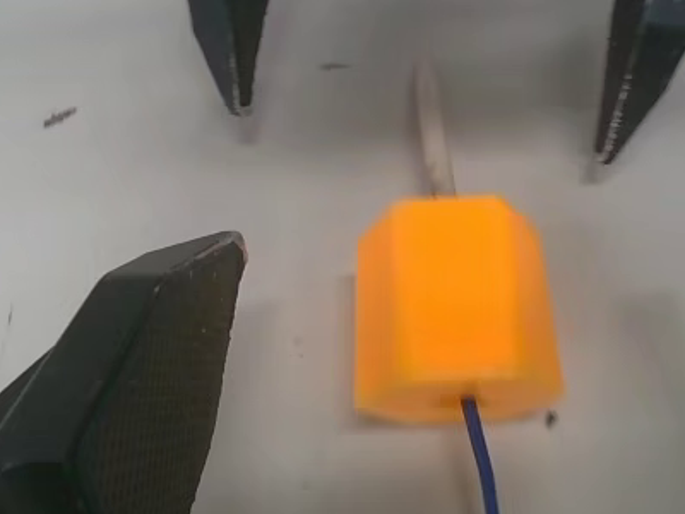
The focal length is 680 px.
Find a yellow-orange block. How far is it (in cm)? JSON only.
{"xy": [452, 292], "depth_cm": 9.5}
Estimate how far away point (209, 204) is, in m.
0.14
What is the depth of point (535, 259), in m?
0.11
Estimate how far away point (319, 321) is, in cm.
12.2
